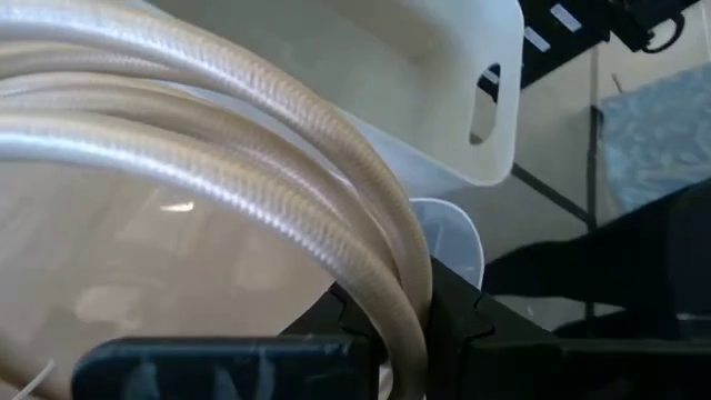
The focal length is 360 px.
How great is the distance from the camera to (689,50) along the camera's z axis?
295.8 centimetres

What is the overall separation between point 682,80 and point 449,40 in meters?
2.28

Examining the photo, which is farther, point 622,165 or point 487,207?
point 622,165

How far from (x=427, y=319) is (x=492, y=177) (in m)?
0.12

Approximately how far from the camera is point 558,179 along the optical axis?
5.905 ft

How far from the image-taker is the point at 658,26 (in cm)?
45.3

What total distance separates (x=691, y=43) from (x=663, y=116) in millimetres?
1907

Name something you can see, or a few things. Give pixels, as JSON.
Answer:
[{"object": "clear bin", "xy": [490, 67]}, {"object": "cream coiled USB cable", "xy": [221, 145]}]

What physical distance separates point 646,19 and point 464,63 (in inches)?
14.54

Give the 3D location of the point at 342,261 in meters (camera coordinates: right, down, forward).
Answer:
(-0.003, 0.010, 0.062)

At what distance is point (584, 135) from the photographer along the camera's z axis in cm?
203.2

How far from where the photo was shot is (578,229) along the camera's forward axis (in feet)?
5.80

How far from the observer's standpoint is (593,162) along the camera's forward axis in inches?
78.56

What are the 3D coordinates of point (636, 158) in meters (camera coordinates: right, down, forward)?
(1.493, -0.240, 1.912)

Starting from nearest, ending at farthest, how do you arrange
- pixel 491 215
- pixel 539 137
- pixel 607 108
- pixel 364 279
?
pixel 364 279
pixel 491 215
pixel 539 137
pixel 607 108

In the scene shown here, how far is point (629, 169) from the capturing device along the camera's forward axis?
1929mm

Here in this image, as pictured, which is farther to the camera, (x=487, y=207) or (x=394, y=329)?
(x=487, y=207)

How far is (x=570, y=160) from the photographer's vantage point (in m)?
1.89
